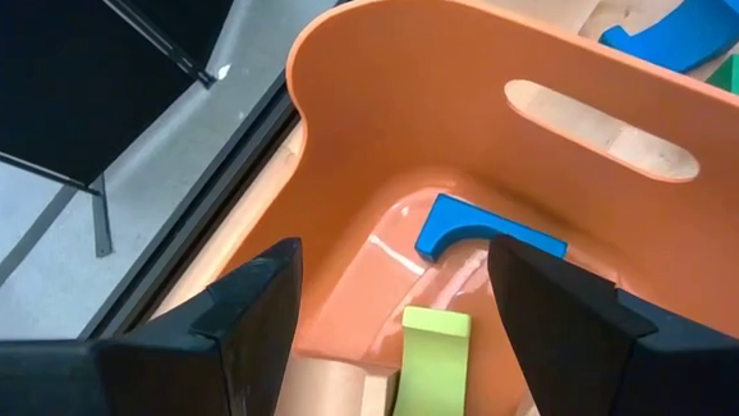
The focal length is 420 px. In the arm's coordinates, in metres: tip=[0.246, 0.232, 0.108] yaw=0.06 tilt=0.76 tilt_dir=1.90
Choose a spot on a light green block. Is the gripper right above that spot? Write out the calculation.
Light green block: at (436, 328)
Where the gripper would land: (430, 304)
Gap right in the picture ≈ 0.004 m
Gap up in the picture ≈ -0.013 m
Picture right, in the arm's axes = (cos(yaw), sin(yaw)) = (cos(0.06), sin(0.06)) = (0.998, 0.060)
Picture up, in the arm's axes = (-sin(yaw), cos(yaw)) = (-0.060, 0.998)
Move = gap right * picture right + gap up * picture up = 0.004 * (0.998, 0.060) + (-0.013) * (-0.060, 0.998) = (0.005, -0.013) m
Target = tip + move = (0.246, 0.232) + (0.005, -0.013) = (0.251, 0.219) m
Length of the move = sqrt(0.005^2 + (-0.013)^2) = 0.014 m
Lined up (within 0.02 m)? 0.014 < 0.02, so yes
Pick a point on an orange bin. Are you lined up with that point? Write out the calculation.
Orange bin: at (405, 62)
Where the gripper would land: (430, 304)
Gap right in the picture ≈ 0.003 m
Gap up in the picture ≈ 0.075 m
Picture right, in the arm's axes = (cos(yaw), sin(yaw)) = (cos(0.06), sin(0.06)) = (0.998, 0.060)
Picture up, in the arm's axes = (-sin(yaw), cos(yaw)) = (-0.060, 0.998)
Move = gap right * picture right + gap up * picture up = 0.003 * (0.998, 0.060) + 0.075 * (-0.060, 0.998) = (-0.002, 0.075) m
Target = tip + move = (0.246, 0.232) + (-0.002, 0.075) = (0.244, 0.307) m
Length of the move = sqrt((-0.002)^2 + 0.075^2) = 0.075 m
Lined up (within 0.02 m)? 0.075 >= 0.02, so no
